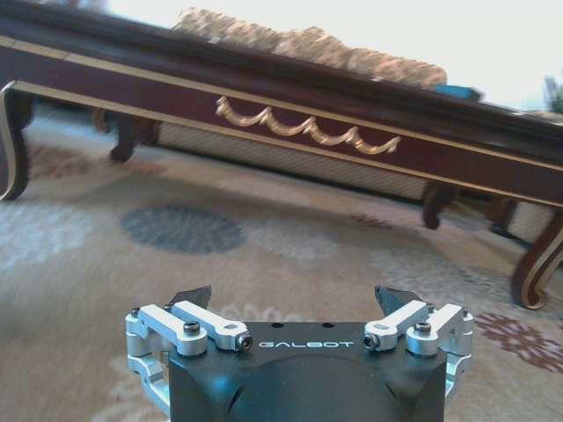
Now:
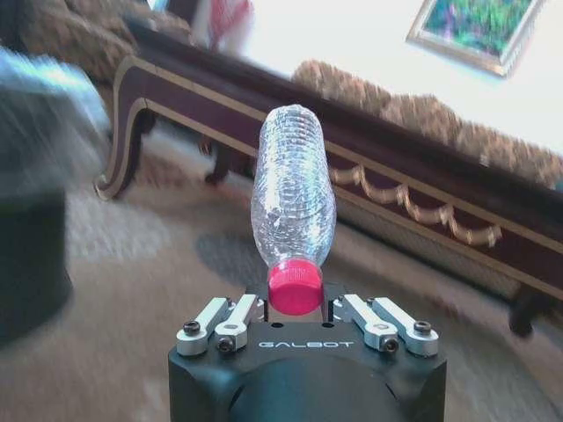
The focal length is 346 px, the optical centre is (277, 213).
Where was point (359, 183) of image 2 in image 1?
[264, 122]
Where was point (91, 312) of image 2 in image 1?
[29, 317]
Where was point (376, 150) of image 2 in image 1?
[275, 87]
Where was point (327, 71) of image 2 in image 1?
[209, 17]
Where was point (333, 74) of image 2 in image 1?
[216, 19]
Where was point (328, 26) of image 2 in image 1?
out of view
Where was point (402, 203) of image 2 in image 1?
[308, 131]
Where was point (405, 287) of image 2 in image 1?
[332, 212]
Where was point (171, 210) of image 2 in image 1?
[82, 197]
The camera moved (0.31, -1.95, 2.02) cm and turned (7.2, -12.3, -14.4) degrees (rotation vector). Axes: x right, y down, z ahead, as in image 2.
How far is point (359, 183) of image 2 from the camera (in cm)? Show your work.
Match in image 1: (264, 122)
Lens distortion: small
Without the rotation = (264, 122) rotated by (-7.2, 12.3, 14.4) degrees = (355, 174)
Disparity in y = 174 - 183 = -9 px, too small to triangulate
Depth ~ 83.5 cm
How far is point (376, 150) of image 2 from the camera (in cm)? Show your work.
Match in image 1: (275, 87)
Lens distortion: small
Without the rotation = (275, 87) rotated by (-7.2, 12.3, 14.4) degrees = (375, 144)
Disparity in y = 144 - 150 = -6 px, too small to triangulate
Depth ~ 80.7 cm
